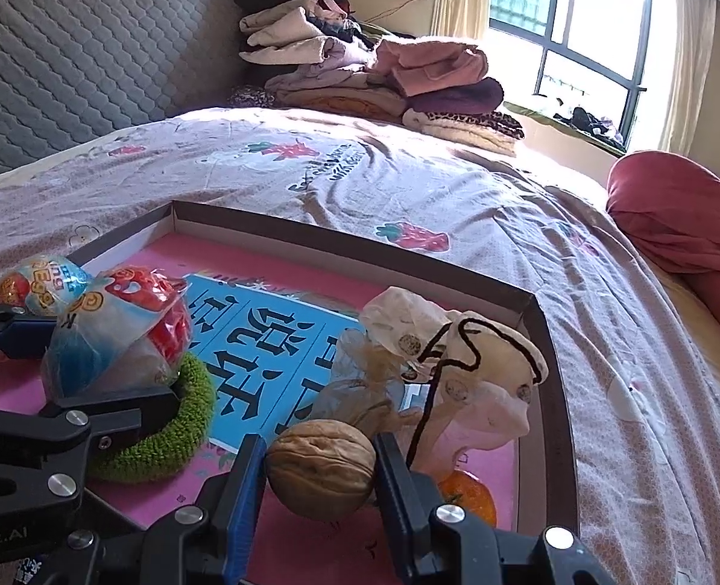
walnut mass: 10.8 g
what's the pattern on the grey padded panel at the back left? It has a quilted pattern of repeating stitched shapes.
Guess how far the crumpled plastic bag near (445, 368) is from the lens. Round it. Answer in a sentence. From the lens, the crumpled plastic bag near (445, 368) is about 5 inches away.
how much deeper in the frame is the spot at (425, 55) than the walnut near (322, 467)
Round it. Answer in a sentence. Behind the walnut near (322, 467), at a greater camera distance, sits the spot at (425, 55), by 34 inches.
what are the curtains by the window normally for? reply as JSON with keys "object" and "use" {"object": "curtains", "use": "blocking light and giving privacy at a window"}
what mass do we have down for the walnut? The walnut's mass is listed as 10.8 g.
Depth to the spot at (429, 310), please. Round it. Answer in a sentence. In this image, the depth of the spot at (429, 310) is roughly 6 inches.
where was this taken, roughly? on a bed in a bedroom
